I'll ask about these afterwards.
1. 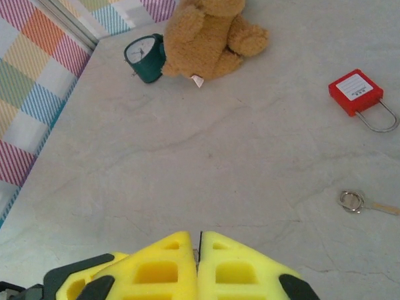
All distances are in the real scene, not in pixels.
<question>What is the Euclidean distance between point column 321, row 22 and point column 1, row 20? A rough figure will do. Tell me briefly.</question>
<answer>roughly 701 mm</answer>
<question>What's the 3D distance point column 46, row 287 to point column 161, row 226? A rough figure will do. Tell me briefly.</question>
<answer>238 mm or so.</answer>
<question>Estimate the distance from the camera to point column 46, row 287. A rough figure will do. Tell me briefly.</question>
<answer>Maybe 142 mm.</answer>
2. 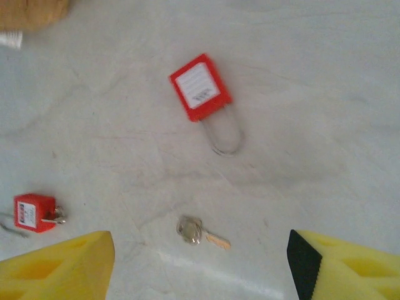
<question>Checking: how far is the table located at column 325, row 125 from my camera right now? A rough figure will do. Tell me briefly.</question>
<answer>Estimated at 190 mm.</answer>
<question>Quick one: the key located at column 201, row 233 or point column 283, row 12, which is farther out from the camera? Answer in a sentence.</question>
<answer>That would be the key located at column 201, row 233.</answer>
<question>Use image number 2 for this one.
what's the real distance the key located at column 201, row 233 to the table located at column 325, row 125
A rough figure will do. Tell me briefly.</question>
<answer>Straight line: 143 mm.</answer>
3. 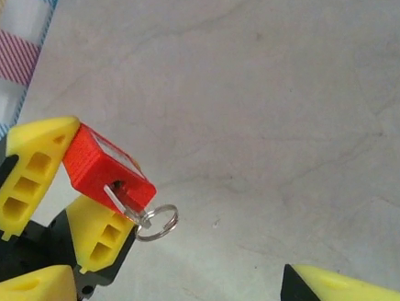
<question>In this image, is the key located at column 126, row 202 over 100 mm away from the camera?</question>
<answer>yes</answer>
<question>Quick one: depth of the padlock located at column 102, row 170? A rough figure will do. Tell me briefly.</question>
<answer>158 mm from the camera.</answer>
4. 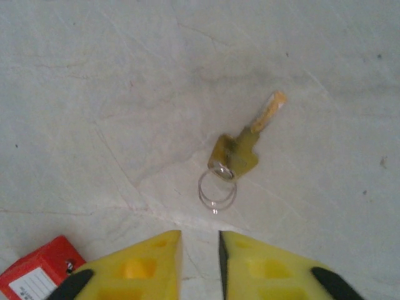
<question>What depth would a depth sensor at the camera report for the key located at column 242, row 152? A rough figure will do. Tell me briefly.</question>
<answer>Maybe 128 mm.</answer>
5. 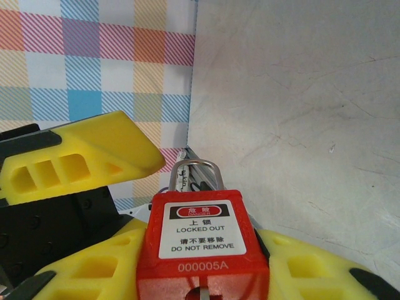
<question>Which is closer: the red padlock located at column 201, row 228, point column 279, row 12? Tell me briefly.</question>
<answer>Looks like the red padlock located at column 201, row 228.</answer>
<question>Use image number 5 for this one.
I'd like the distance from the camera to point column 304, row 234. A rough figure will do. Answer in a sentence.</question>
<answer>The depth is 303 mm.</answer>
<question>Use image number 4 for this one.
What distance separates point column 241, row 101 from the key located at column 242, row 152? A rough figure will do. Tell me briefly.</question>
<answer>Best guess: 26 mm.</answer>
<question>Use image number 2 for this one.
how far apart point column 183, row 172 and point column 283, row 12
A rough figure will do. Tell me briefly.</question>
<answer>~159 mm</answer>
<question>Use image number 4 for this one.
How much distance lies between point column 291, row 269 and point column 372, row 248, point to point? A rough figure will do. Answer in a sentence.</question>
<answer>It comes to 106 mm.</answer>
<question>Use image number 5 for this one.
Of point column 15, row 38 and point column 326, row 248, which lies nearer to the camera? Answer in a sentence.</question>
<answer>I'd say point column 326, row 248.</answer>
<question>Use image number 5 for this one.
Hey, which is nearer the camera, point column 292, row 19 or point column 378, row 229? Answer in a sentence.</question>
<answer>Point column 378, row 229 is the nearer one.</answer>
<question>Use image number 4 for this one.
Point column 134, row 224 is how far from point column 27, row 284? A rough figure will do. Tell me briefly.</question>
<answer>Around 74 mm.</answer>
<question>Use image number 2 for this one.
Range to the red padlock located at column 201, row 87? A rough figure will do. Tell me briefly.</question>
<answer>201 mm.</answer>
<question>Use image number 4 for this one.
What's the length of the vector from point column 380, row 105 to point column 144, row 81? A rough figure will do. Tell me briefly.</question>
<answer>Around 115 mm, point to point.</answer>
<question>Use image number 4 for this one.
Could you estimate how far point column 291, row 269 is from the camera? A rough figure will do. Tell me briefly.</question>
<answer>Maybe 64 mm.</answer>
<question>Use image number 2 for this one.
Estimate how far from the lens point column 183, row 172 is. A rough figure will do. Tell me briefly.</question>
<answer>235 mm from the camera.</answer>
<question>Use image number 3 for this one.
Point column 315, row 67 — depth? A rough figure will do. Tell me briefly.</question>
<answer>Looks like 317 mm.</answer>
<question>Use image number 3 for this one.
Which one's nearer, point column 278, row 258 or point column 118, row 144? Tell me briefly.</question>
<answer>point column 278, row 258</answer>
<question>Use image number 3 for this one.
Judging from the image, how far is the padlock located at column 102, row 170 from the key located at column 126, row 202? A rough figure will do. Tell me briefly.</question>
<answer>Best guess: 23 mm.</answer>
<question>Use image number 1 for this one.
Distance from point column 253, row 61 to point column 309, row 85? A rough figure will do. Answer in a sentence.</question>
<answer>It's about 111 mm.</answer>
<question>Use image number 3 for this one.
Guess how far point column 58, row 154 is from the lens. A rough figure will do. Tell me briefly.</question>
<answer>Roughly 174 mm from the viewpoint.</answer>
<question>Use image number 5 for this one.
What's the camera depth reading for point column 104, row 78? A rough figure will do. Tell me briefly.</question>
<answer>Somewhere near 676 mm.</answer>
